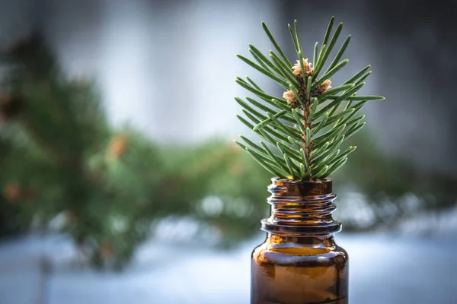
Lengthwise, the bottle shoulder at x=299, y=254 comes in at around 2.5cm.
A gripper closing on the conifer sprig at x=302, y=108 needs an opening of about 3.5cm.
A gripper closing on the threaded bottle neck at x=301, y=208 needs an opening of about 1.7cm.
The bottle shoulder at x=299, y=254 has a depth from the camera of 22.0cm.
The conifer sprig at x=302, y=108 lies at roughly 23.0cm from the camera.
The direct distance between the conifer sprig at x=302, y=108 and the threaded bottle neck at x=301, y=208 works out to 2.7cm.
